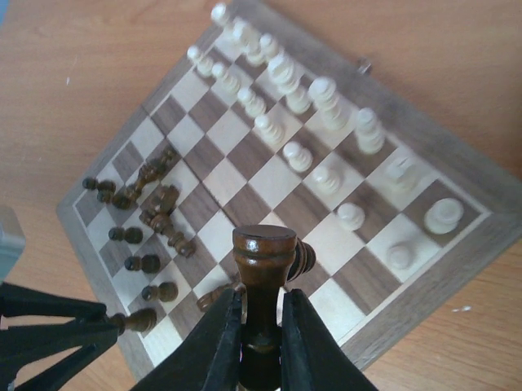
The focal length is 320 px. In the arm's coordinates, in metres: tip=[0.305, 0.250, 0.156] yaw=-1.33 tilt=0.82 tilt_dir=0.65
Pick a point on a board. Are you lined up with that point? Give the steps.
Board: at (234, 179)
Where the gripper would land if lowered straight down: (265, 302)
Error right in the picture ~ -0.076 m
Error up in the picture ~ 0.080 m
Picture right, in the arm's axes = (cos(yaw), sin(yaw)) = (cos(-1.33), sin(-1.33)) = (0.238, -0.971)
Picture up, in the arm's axes = (-sin(yaw), cos(yaw)) = (0.971, 0.238)
Move = error right * picture right + error up * picture up = -0.076 * (0.238, -0.971) + 0.080 * (0.971, 0.238) = (0.060, 0.093) m
Target = tip + move = (0.305, 0.250) + (0.060, 0.093) = (0.365, 0.343) m
Distance to move = sqrt(0.060**2 + 0.093**2) = 0.111 m
Lined up (within 0.02 m)? 0.111 >= 0.02, so no
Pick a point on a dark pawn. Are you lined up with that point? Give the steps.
Dark pawn: at (149, 264)
Where the gripper would land if lowered straight down: (265, 302)
Error right in the picture ~ -0.146 m
Error up in the picture ~ 0.017 m
Picture right, in the arm's axes = (cos(yaw), sin(yaw)) = (cos(-1.33), sin(-1.33)) = (0.238, -0.971)
Picture up, in the arm's axes = (-sin(yaw), cos(yaw)) = (0.971, 0.238)
Move = error right * picture right + error up * picture up = -0.146 * (0.238, -0.971) + 0.017 * (0.971, 0.238) = (-0.018, 0.146) m
Target = tip + move = (0.305, 0.250) + (-0.018, 0.146) = (0.287, 0.396) m
Distance to move = sqrt((-0.018)**2 + 0.146**2) = 0.147 m
Lined up (within 0.02 m)? 0.147 >= 0.02, so no
